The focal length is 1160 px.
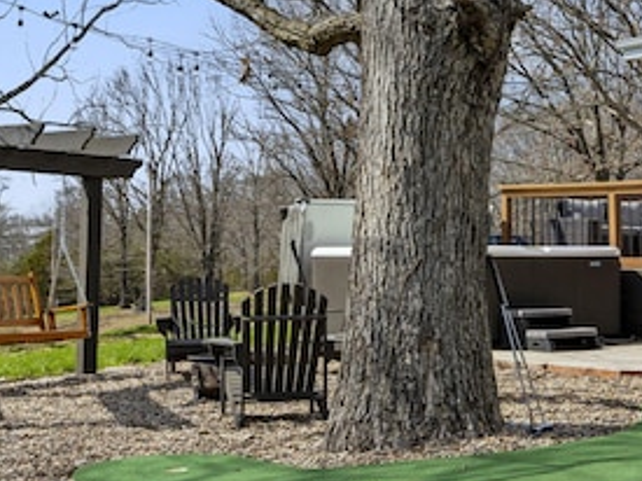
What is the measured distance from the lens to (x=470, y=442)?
6172 mm

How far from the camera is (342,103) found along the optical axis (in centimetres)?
2317

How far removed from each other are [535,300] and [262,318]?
4777mm

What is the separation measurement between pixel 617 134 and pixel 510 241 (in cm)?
1121

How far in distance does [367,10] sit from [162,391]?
4.55 meters

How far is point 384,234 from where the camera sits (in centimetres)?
625

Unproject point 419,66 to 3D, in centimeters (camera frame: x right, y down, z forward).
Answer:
(52, -93, 617)

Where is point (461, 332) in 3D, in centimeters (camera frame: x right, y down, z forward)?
(76, 50, 627)

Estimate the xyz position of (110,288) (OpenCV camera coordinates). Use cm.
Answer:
(-468, 106, 2727)

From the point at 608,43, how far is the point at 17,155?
48.9 ft

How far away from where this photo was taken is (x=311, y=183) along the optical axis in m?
24.7

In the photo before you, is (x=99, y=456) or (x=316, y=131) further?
(x=316, y=131)

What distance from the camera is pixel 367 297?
6293 millimetres

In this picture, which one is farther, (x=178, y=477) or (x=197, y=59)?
(x=197, y=59)

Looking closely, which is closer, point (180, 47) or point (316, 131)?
point (180, 47)

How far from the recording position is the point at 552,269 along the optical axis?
11.6 meters

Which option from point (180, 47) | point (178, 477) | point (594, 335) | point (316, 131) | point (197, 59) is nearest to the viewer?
point (178, 477)

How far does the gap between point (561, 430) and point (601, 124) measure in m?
17.2

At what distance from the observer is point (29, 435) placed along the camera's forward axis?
768 cm

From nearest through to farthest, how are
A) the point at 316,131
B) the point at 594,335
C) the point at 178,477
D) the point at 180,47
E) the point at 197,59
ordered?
1. the point at 178,477
2. the point at 594,335
3. the point at 180,47
4. the point at 197,59
5. the point at 316,131

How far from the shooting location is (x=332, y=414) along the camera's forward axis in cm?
643

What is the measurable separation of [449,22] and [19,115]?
1241 cm

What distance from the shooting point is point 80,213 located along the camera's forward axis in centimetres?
2997
